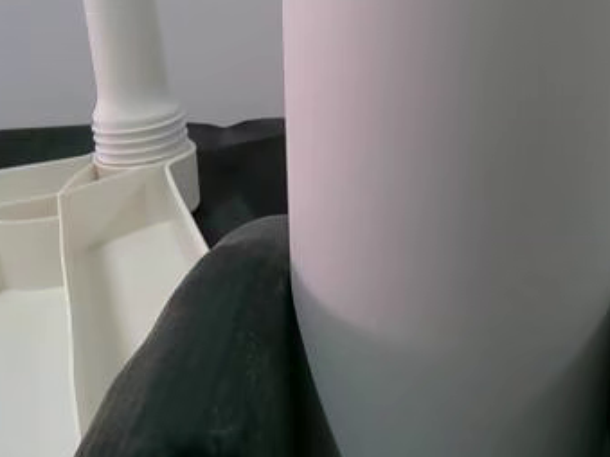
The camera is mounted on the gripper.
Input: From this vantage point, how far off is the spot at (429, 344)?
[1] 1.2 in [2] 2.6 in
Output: [2] 2.6 in
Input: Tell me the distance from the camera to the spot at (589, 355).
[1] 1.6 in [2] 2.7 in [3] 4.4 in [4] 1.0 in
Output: [2] 2.7 in
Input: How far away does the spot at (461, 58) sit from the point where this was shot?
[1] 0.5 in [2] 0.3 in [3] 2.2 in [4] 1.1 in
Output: [3] 2.2 in
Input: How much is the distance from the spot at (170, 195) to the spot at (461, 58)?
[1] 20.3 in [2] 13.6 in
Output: [2] 13.6 in
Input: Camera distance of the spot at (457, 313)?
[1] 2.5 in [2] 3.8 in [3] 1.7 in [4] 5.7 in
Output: [1] 2.5 in
